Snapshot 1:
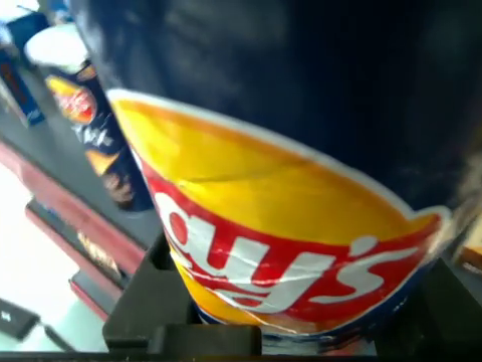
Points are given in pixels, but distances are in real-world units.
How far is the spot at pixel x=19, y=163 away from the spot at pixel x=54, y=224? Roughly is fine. 51 centimetres.
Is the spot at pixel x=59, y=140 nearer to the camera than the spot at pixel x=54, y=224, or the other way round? The spot at pixel x=59, y=140.
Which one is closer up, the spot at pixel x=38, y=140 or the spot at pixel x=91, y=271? The spot at pixel x=38, y=140.
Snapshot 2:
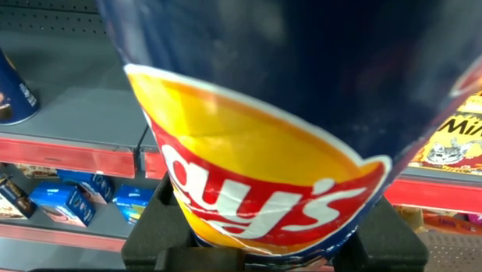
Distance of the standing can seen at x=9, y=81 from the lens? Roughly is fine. 36 centimetres.
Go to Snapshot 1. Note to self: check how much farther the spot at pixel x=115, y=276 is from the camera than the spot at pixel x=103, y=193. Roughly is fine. 41 centimetres.
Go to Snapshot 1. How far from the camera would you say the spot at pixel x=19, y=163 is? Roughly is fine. 43 centimetres.
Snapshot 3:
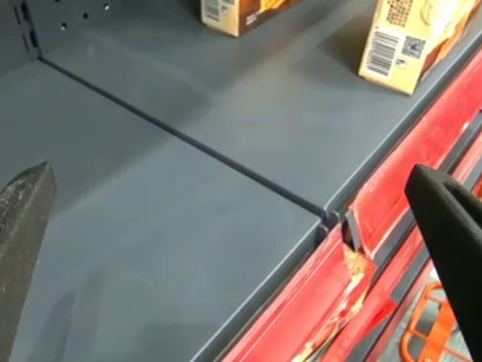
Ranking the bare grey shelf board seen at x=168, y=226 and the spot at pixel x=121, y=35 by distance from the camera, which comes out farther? The spot at pixel x=121, y=35.
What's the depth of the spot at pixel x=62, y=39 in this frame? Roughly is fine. 40 centimetres.
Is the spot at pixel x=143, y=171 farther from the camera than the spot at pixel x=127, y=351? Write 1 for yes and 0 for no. 1
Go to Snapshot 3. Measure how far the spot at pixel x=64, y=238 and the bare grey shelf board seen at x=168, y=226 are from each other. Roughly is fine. 6 centimetres.
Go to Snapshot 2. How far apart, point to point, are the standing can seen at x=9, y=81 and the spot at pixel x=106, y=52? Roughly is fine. 19 centimetres.
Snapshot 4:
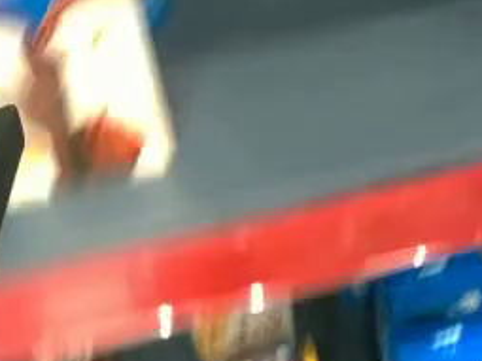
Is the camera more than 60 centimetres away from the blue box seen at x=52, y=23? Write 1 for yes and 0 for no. 0
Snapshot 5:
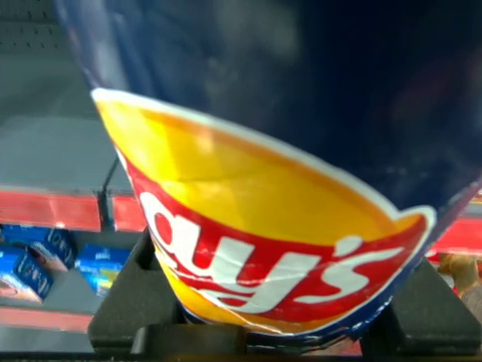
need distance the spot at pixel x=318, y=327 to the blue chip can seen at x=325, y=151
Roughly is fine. 5 centimetres.
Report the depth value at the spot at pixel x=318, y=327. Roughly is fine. 7 centimetres.
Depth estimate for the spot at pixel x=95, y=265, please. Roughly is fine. 60 centimetres.
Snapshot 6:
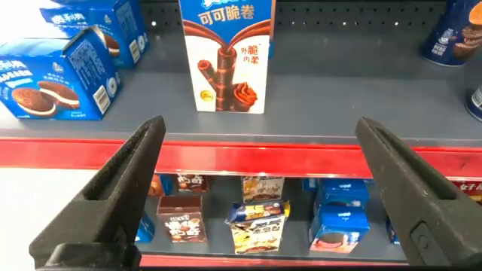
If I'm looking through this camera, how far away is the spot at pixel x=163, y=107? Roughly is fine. 30 centimetres.
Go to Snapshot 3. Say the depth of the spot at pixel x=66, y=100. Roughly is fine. 34 centimetres.
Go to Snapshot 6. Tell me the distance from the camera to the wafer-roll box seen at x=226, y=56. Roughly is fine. 24 centimetres.
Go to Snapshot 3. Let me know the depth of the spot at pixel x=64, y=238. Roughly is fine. 24 centimetres.
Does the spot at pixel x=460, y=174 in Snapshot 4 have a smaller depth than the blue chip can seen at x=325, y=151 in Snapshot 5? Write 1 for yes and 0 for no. 0
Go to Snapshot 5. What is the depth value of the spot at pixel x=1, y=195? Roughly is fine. 36 centimetres.
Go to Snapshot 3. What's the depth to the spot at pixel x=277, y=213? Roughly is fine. 28 centimetres.
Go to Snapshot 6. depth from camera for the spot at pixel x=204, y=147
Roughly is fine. 26 centimetres.
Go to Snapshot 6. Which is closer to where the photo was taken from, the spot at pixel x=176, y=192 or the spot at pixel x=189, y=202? The spot at pixel x=189, y=202.
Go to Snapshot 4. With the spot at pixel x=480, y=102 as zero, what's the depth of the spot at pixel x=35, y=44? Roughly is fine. -5 centimetres.
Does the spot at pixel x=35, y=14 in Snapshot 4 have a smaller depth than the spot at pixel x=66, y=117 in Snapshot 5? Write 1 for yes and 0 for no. 1
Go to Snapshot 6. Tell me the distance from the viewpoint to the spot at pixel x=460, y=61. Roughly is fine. 34 centimetres.
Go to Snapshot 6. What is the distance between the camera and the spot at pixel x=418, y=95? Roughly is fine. 30 centimetres.
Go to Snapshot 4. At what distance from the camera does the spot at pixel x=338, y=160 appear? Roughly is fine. 28 centimetres.
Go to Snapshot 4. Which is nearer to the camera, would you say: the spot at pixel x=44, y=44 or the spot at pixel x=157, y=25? The spot at pixel x=44, y=44.
